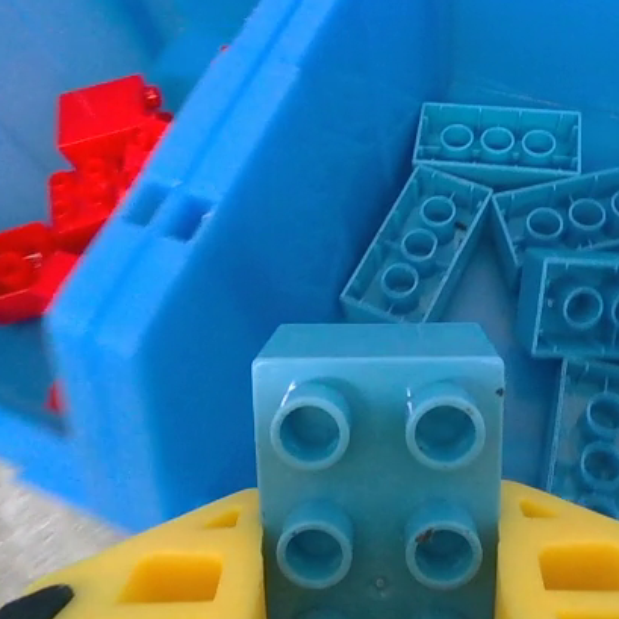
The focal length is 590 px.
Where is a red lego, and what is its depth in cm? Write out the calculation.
Position in the image: (100, 115)
Edge pixels: (58, 134), (159, 107)
Size in the image = sqrt((159 - 58)^2 + (134 - 107)^2) = 105 px
True size ≈ 4.3 cm
Distance from the camera = focal length * true size / size in the image = 590 * 4.3 / 105 = 24.2 cm
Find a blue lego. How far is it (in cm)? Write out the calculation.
Position in the image: (379, 415)
Edge pixels: (259, 490), (500, 490)
Size in the image = 500 - 259 = 241 px
True size ≈ 3.0 cm
Distance from the camera = focal length * true size / size in the image = 590 * 3.0 / 241 = 7.3 cm
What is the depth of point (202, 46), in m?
0.308
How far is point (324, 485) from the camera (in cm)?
7.4
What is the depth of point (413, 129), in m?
0.238
